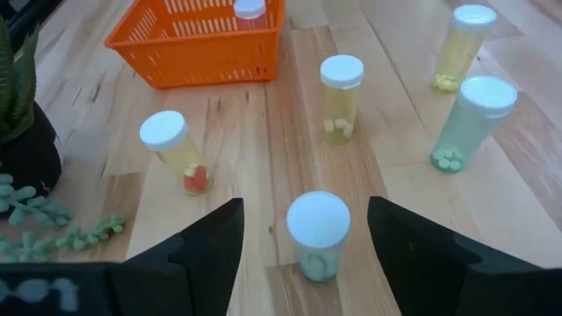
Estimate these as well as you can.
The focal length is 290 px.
Q: Hauling the plant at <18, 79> over to the white cap at <319, 219>, which side of the plant is the trailing side, left or right?
A: Left
Q: Someone behind the camera has a finger on the white cap at <319, 219>. Should I tell them to slide it right or left to reach the plant?
A: Left
